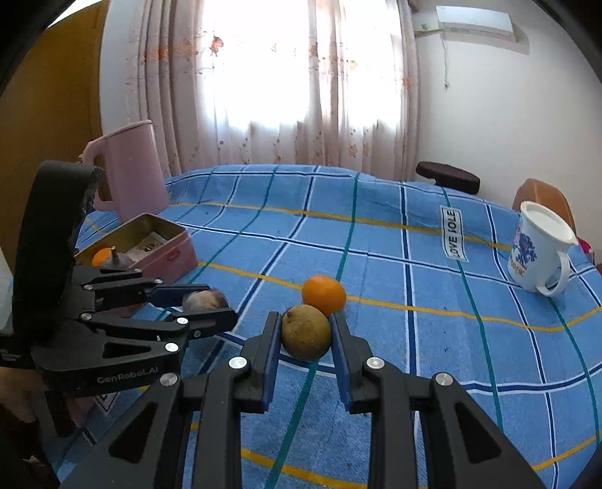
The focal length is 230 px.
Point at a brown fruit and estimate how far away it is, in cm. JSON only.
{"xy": [306, 328], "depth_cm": 10.4}
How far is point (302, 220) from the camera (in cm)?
34.9
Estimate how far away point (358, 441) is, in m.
0.107
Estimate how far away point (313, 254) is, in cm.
27.6
